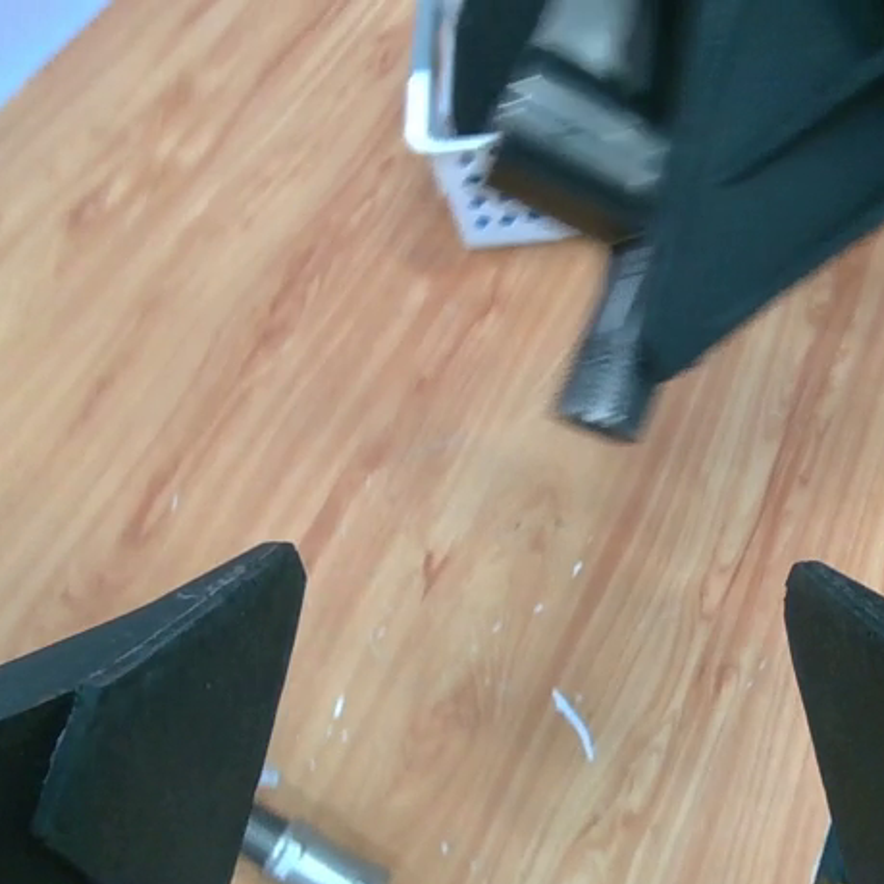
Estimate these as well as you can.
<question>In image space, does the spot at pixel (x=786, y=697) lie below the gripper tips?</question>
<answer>Yes.</answer>
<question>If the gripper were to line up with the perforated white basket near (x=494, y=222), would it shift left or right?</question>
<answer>Left, that's it.</answer>
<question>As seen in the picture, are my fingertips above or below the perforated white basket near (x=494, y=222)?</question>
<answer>In the picture, the fingertips are below the perforated white basket near (x=494, y=222).</answer>
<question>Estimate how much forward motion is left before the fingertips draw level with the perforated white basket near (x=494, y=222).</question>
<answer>Estimated 0.334 m.</answer>
